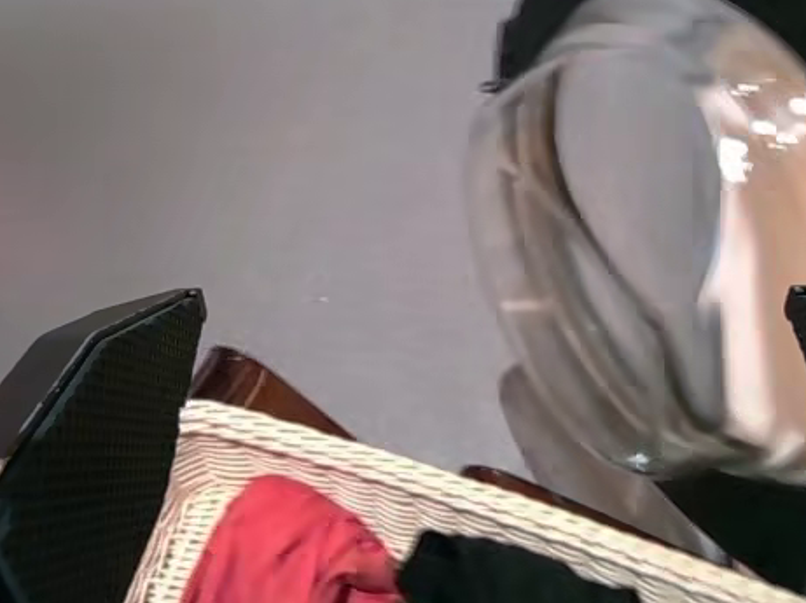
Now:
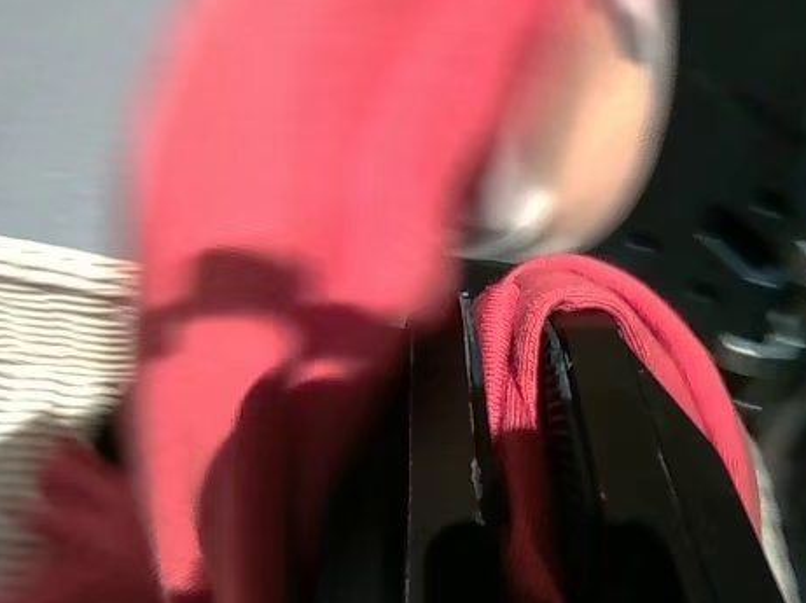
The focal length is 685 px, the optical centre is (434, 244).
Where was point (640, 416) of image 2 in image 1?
on the gripper
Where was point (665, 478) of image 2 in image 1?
on the gripper
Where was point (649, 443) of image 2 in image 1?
on the gripper
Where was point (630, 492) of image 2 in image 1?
on the gripper
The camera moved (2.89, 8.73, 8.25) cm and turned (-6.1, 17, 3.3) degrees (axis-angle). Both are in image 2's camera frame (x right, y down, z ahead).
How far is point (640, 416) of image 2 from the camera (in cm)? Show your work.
Match in image 1: it moves with the camera, so can't triangulate
Estimated depth ~ 7.7 cm
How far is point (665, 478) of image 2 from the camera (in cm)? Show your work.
Match in image 1: it moves with the camera, so can't triangulate
Estimated depth ~ 7.0 cm
